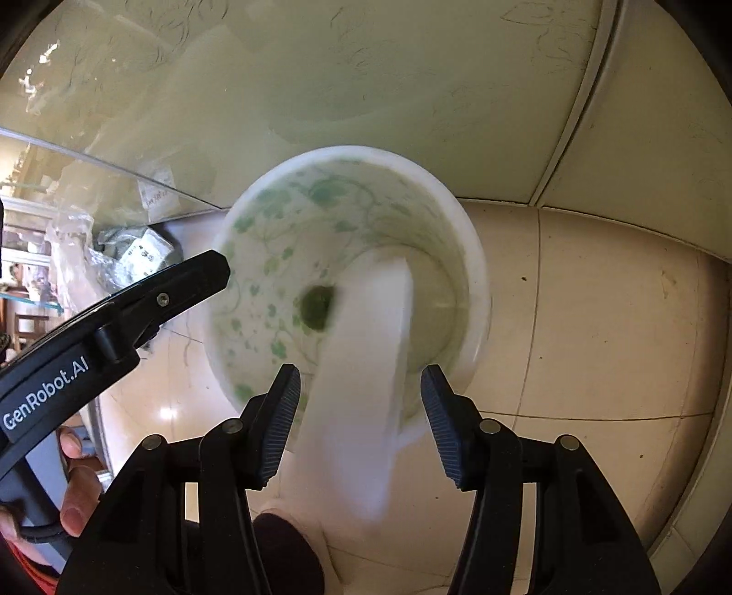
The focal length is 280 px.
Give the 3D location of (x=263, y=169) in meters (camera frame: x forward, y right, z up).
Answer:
(0.159, -0.060, 0.085)

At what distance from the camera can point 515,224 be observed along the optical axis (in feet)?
0.615

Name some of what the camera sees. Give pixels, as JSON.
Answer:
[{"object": "green-lidded jar", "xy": [317, 305]}, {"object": "flat white box", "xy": [366, 366]}]

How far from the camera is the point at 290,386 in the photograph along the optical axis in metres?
0.101

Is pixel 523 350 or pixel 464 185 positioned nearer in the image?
pixel 464 185

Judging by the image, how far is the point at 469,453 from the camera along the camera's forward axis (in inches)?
2.58

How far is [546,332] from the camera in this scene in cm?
18.3

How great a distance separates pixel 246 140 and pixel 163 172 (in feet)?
0.297

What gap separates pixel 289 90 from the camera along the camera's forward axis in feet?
0.276

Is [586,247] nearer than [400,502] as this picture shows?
Yes

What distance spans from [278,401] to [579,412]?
23.2 cm

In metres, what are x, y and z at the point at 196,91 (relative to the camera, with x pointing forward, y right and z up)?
(0.078, -0.067, 0.088)

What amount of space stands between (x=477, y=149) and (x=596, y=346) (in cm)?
18.4

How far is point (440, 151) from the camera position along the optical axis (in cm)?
11.8

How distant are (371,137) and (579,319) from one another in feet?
0.659

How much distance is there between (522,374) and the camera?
0.615ft

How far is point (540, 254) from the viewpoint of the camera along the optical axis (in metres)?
0.182

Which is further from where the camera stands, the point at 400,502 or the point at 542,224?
the point at 400,502
